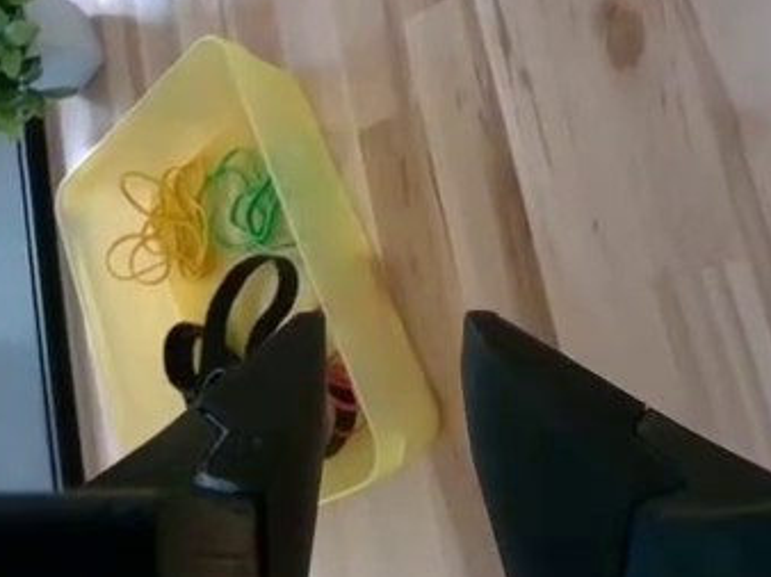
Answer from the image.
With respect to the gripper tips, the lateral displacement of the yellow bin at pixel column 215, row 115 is 3.6 in left.
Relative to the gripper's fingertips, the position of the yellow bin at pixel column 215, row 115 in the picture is higher.
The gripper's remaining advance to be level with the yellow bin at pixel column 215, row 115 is 14.7 in.
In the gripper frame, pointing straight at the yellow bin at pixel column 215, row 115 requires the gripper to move down.
